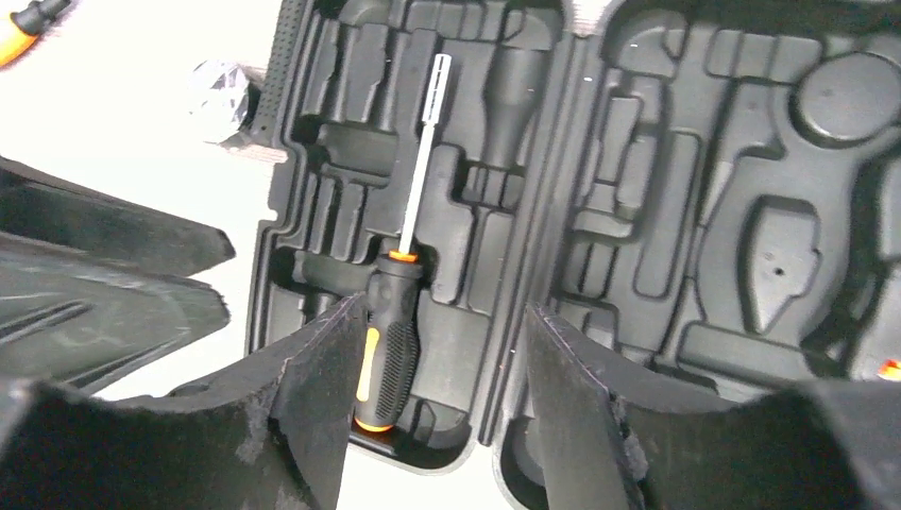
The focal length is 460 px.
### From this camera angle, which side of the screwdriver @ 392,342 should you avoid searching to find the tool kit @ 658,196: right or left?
left

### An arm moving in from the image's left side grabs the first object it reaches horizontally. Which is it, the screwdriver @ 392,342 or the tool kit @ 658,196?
the screwdriver

